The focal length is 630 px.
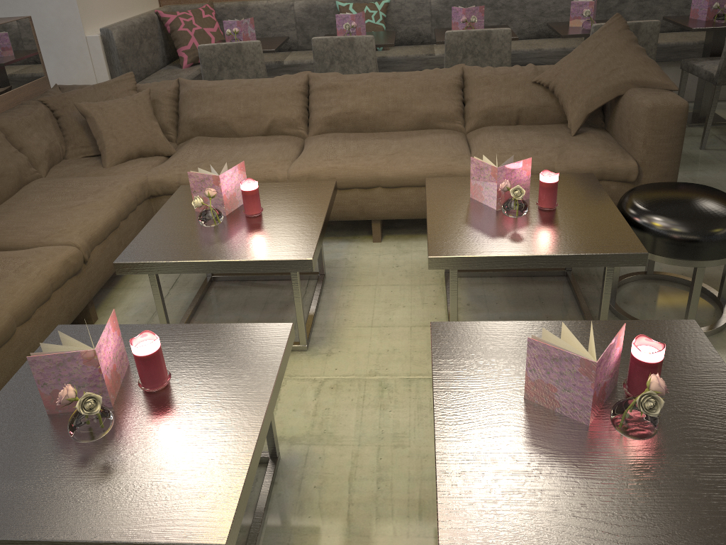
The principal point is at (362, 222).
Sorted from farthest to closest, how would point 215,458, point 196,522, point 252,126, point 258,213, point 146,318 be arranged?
point 252,126
point 146,318
point 258,213
point 215,458
point 196,522

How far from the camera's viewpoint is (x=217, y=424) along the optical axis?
4.38 feet

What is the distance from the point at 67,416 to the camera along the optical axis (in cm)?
138

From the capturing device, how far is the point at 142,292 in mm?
2657

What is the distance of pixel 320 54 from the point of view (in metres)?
3.72

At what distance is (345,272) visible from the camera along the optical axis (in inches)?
107

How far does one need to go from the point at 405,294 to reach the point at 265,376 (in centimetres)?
112

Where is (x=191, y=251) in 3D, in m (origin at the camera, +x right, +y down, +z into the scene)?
(-0.56, 0.09, 2.07)

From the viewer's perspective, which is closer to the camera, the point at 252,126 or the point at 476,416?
the point at 476,416

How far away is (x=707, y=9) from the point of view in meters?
3.95

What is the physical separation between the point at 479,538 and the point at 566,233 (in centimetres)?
118

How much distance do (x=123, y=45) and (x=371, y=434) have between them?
3278 mm

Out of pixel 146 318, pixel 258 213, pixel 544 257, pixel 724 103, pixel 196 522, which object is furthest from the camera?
pixel 724 103

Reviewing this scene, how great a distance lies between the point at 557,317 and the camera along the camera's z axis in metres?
2.31

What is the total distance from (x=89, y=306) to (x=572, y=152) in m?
2.09

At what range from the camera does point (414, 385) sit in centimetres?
202

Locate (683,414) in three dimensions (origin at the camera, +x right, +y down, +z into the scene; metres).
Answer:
(0.65, 0.39, 1.28)

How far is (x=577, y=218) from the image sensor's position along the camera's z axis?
2.11m

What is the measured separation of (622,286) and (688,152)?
169cm

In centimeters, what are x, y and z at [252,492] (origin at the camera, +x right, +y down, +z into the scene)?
(-29, 72, 168)

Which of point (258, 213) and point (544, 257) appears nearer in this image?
point (544, 257)

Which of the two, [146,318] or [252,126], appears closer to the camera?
[146,318]

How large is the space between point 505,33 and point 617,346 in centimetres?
263
